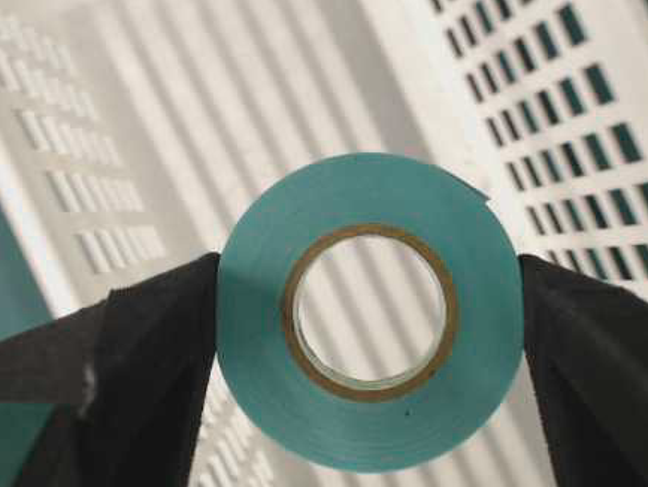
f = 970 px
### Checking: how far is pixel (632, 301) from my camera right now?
4.9 inches.

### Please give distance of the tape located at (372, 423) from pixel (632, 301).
2.0 inches.

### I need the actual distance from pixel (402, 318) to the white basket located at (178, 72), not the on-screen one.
4.4 inches.

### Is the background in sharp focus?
No, the background looks somewhat blurry.

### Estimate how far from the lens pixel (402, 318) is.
12.8 inches.

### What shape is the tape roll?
It is a round ring with a circular hole in the middle.

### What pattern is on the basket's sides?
Rows of rectangular holes

